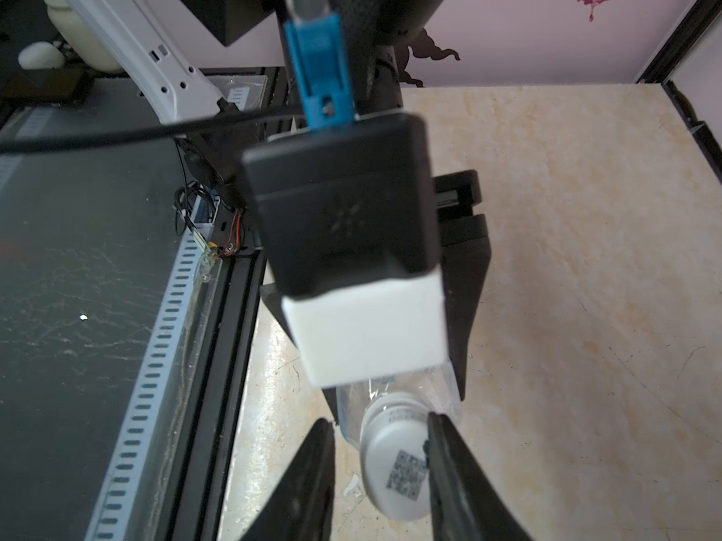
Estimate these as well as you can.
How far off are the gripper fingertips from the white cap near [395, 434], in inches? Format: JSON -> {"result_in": 0.2}
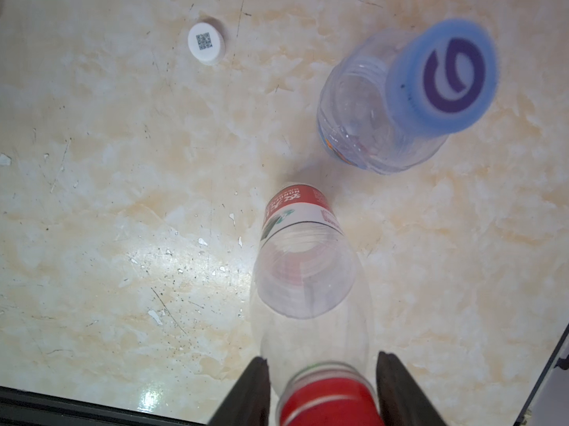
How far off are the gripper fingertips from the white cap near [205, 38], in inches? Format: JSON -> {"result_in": 10.5}
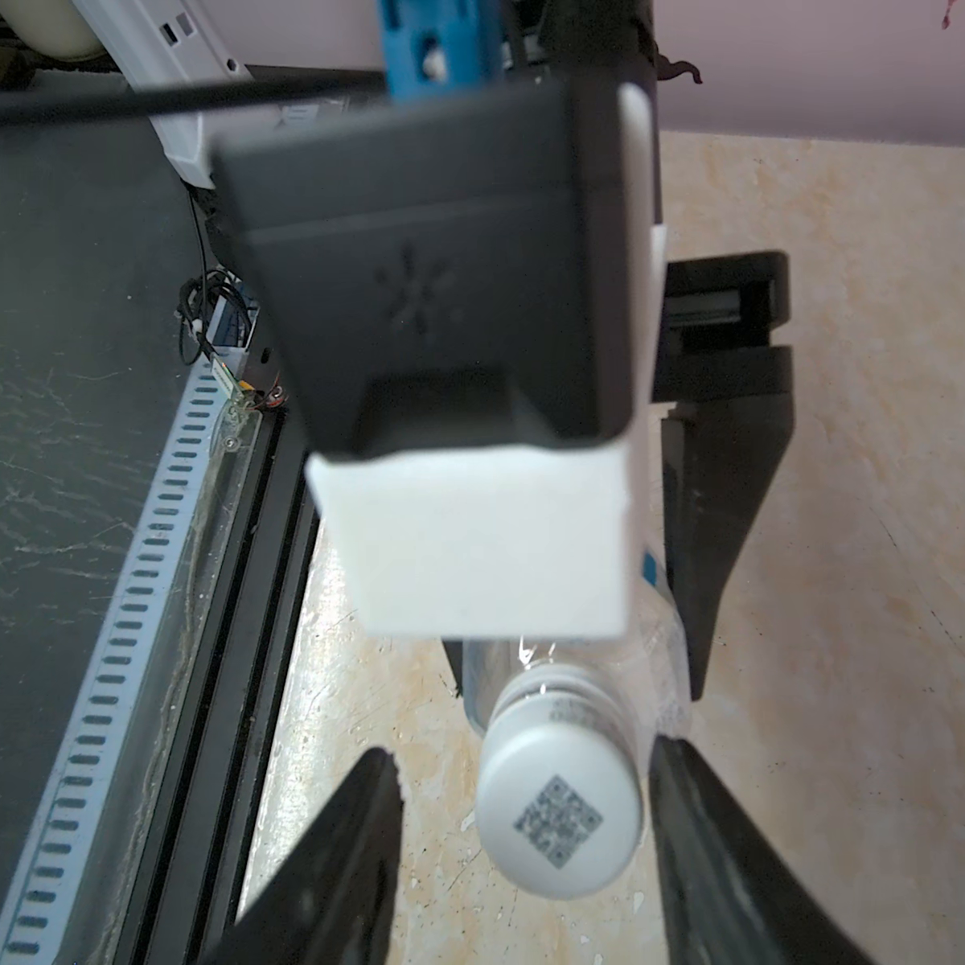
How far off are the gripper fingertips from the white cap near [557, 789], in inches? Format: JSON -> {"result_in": 0.2}
